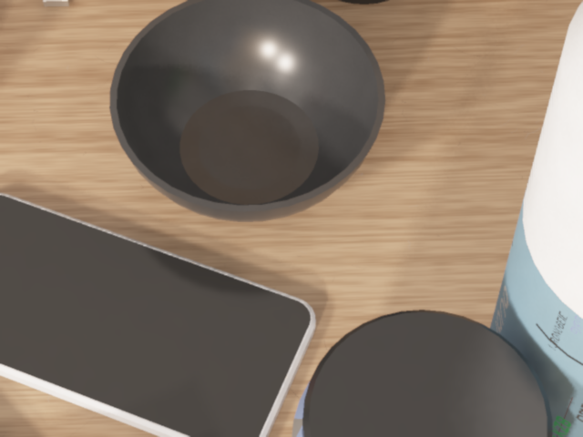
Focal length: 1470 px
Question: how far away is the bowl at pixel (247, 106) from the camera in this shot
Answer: 667 millimeters

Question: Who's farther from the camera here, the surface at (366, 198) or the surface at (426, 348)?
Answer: the surface at (366, 198)

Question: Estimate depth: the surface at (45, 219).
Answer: 630 millimeters

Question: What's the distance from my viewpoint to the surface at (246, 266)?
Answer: 628 millimeters

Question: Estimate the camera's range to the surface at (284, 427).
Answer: 589 millimeters

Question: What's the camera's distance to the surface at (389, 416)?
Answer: 456 millimeters

